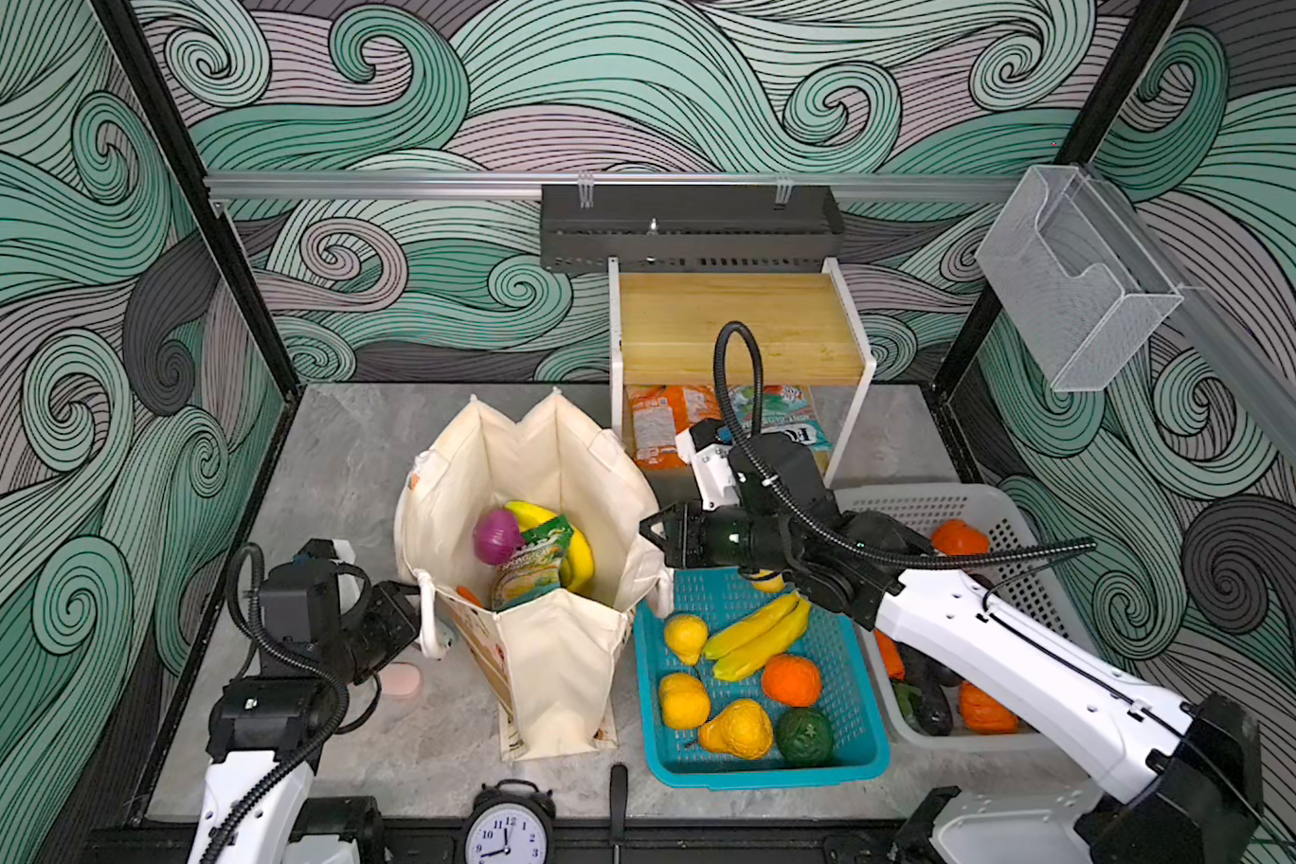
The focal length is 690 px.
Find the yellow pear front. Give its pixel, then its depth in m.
(742, 729), 0.792 m
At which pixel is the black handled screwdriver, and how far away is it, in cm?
(618, 788), 79.9 cm
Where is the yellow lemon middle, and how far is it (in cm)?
(688, 636), 88.4 cm
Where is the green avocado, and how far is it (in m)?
(804, 737), 0.793 m
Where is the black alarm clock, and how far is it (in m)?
(508, 837), 0.751 m
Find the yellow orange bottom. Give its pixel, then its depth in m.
(685, 700), 0.818 m
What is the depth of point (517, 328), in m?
1.182
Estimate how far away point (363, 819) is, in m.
0.662
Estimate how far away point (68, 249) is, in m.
0.746
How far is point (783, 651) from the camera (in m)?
0.893
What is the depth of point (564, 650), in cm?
73.3
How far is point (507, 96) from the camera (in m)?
0.897
